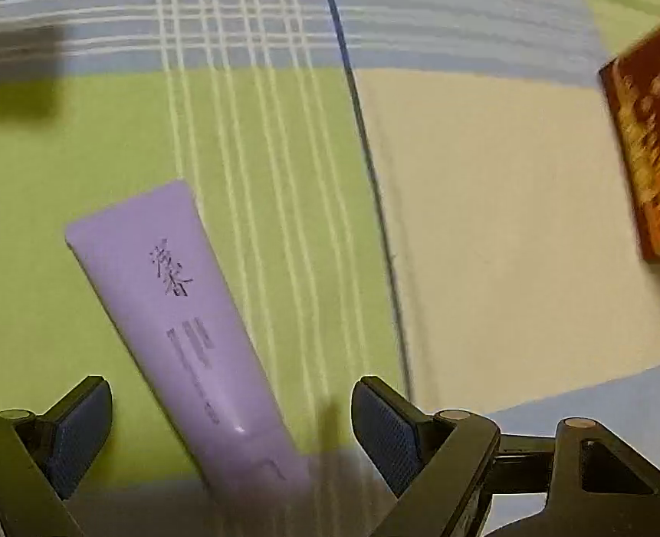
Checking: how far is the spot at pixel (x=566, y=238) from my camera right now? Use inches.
8.8
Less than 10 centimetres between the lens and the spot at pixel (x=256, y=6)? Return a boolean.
False
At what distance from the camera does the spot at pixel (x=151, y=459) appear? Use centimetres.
15.2
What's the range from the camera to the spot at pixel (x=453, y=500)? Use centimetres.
7.3
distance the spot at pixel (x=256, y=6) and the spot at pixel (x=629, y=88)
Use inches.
7.1
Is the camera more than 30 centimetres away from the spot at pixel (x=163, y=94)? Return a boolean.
False
